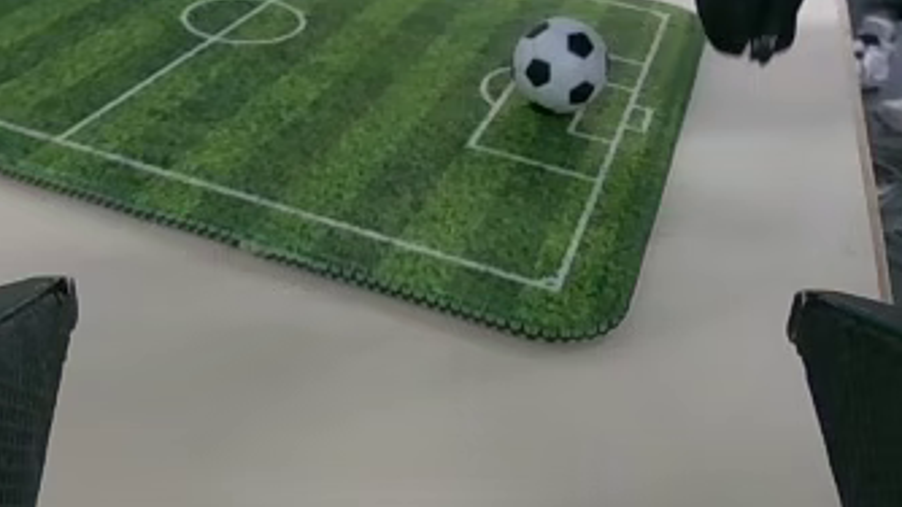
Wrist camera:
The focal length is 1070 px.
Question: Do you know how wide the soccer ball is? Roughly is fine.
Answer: roughly 2 cm

